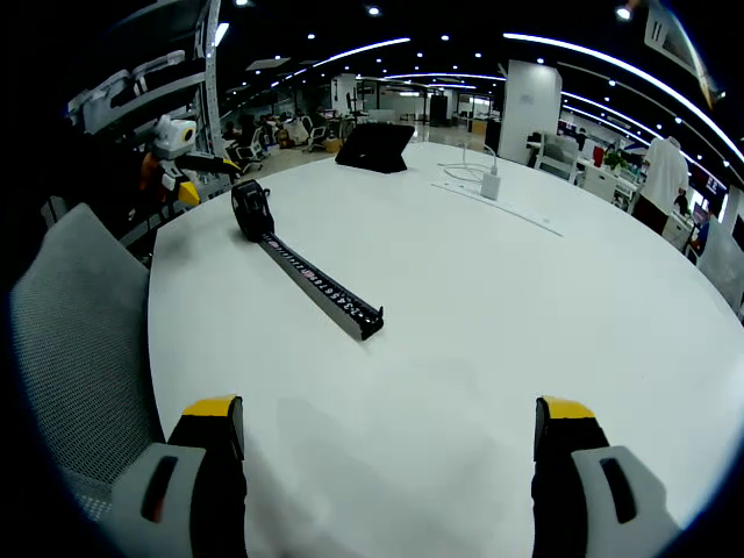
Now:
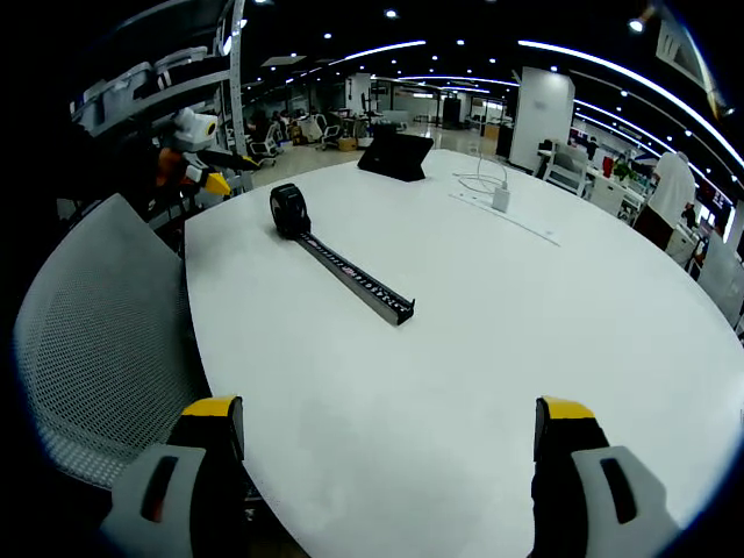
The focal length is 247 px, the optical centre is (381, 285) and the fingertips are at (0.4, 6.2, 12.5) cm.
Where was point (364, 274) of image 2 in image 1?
[325, 278]
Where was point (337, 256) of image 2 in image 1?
[298, 257]
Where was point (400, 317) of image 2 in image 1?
[366, 330]
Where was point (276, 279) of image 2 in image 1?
[231, 286]
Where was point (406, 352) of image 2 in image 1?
[372, 369]
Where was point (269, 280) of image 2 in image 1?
[224, 288]
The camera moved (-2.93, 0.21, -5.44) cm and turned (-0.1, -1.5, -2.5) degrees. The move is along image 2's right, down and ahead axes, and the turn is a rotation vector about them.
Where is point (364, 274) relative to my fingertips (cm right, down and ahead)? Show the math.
Same point in image 1: (325, 278)
Lens distortion: small
With the camera's turn undone = (325, 278) rotated by (0.1, 1.5, 2.5) degrees = (332, 275)
Shift in x = 332 - 364 = -32 px
Pixels from centre = 332 - 381 = -49 px
Depth = (focal length * move right - pixels from centre * move ahead) / shift = (247 * (-2.93) - (-49) * (-5.44)) / (-32) = (-723.71 - 266.56) / (-32) = -990.27 / (-32) = 30.9 cm
Right of the camera = (x - centre x) * depth / focal length = (364 - 381) * 30.9 / 247 = -2.1 cm
Down from the camera = (y - centre y) * depth / focal length = (274 - 285) * 30.9 / 247 = -1.4 cm
Offset = (right, down, depth) - fingertips = (-2.1, -1.4, 30.9) - (0.4, 6.2, 12.5) = (-2.5, -7.6, 18.4) cm
Between the fingers? no
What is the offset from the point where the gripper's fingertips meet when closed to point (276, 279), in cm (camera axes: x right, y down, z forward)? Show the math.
Same point in image 1: (231, 286)
Lens distortion: too large to triangulate
Depth ~ 31.8 cm
Right of the camera ~ -14.5 cm
Down from the camera ~ -0.8 cm
Offset = (right, down, depth) - fingertips = (-14.5, -0.8, 31.8) - (0.4, 6.2, 12.5) = (-14.9, -7.0, 19.3) cm
Between the fingers? no
